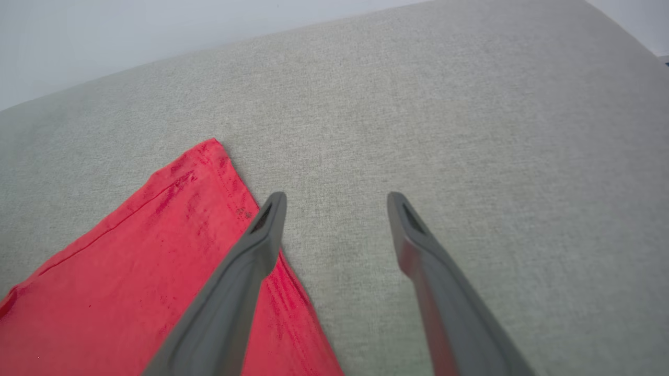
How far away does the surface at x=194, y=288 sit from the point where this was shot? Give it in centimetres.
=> 16.2 cm
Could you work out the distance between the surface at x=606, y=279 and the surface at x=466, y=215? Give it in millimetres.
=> 77 mm
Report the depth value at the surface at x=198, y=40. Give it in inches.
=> 20.1 in
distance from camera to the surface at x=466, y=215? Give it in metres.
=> 0.158 m
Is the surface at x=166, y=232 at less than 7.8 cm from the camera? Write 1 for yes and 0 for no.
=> 0
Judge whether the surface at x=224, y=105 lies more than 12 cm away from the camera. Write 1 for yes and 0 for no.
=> 1
